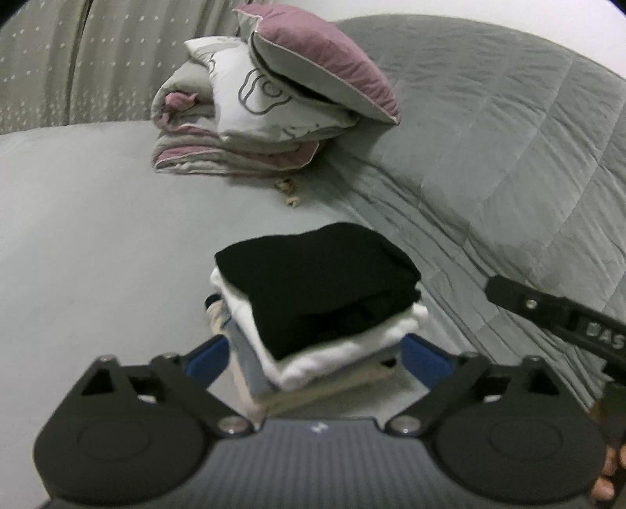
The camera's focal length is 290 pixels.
**Question:** Judging from the image, how far is the grey bed sheet at (78, 219) from point (547, 112)?
**Answer:** 95.1 cm

**Question:** Compute the norm of the vector from the quilted grey cover at (489, 137) to point (455, 212).
**Answer:** 18.5 cm

**Question:** does point (335, 225) sit closer to the lens than the quilted grey cover at (489, 137) does
Yes or no?
**Answer:** yes

**Question:** Are the camera and point (327, 100) separated by more than 160 cm? Yes or no?
**Answer:** no

**Question:** For my depth test, please say which of point (92, 190) and point (161, 310) is the farther object.
**Answer:** point (92, 190)

**Question:** what depth is the grey bed sheet at (78, 219) at
**Answer:** 41.5 cm

**Question:** camera to point (455, 212) distance pls
**Answer:** 51.9 cm

**Question:** How far is point (161, 310) away from point (327, 100)?
**Answer:** 63.7 cm

